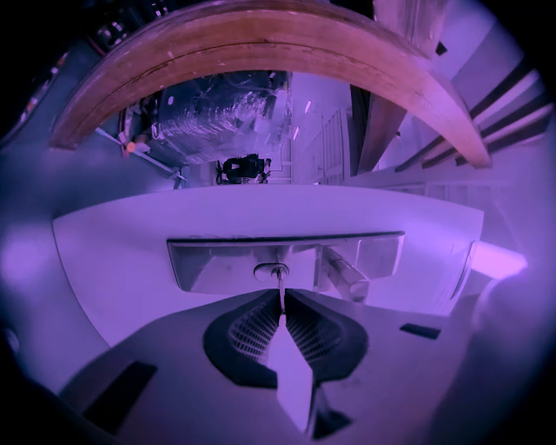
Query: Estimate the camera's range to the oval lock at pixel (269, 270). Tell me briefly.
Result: Roughly 14.1 cm from the viewpoint.
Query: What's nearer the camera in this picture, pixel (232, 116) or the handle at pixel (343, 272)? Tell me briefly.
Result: The handle at pixel (343, 272) is the nearer one.
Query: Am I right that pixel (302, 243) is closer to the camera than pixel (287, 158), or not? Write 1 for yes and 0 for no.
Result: 1
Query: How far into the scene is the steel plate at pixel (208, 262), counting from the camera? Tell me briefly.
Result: Somewhere near 13.5 cm.
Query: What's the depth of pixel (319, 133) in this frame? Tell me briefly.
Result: It's about 275.3 cm away.
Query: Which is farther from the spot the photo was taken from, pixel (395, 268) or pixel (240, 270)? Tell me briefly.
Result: Pixel (395, 268) sits farther back.
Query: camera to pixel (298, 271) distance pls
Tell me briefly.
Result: Its depth is about 14.5 cm.
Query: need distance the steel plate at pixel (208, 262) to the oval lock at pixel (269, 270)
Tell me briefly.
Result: roughly 7.0 cm
